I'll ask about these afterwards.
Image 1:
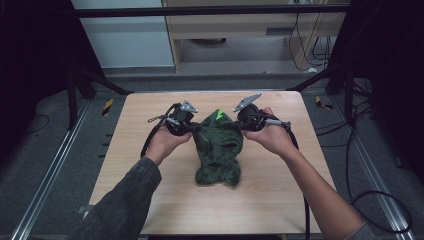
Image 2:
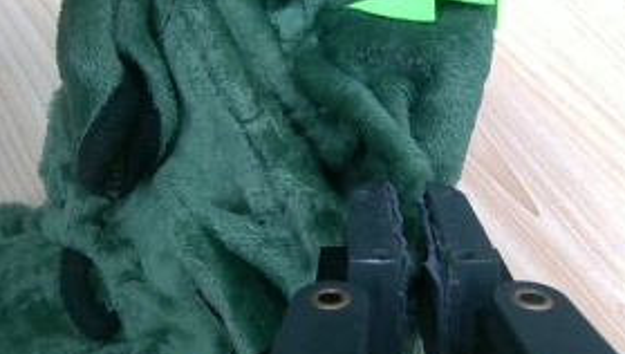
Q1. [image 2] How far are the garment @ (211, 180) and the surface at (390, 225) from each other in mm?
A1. about 64 mm

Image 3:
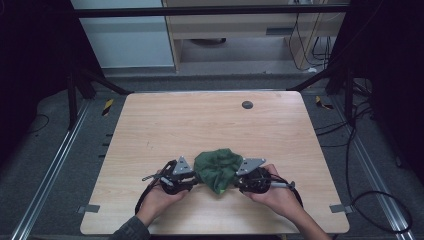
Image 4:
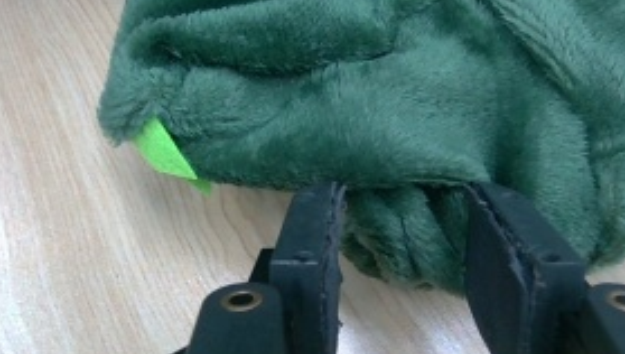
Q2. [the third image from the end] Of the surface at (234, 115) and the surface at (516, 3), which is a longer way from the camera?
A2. the surface at (516, 3)

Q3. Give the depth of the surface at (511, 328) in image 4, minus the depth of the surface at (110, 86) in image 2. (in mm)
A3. -64 mm

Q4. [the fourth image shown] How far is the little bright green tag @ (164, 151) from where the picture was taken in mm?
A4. about 103 mm

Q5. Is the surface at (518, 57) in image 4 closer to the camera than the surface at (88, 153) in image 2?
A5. yes

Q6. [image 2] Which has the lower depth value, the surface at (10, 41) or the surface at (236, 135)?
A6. the surface at (236, 135)

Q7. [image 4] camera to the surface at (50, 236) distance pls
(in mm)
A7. about 147 mm

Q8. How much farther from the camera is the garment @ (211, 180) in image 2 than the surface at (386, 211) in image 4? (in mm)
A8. 34 mm

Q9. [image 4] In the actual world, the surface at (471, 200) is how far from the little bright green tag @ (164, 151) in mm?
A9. about 62 mm

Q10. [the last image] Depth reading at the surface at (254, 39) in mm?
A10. about 99 mm

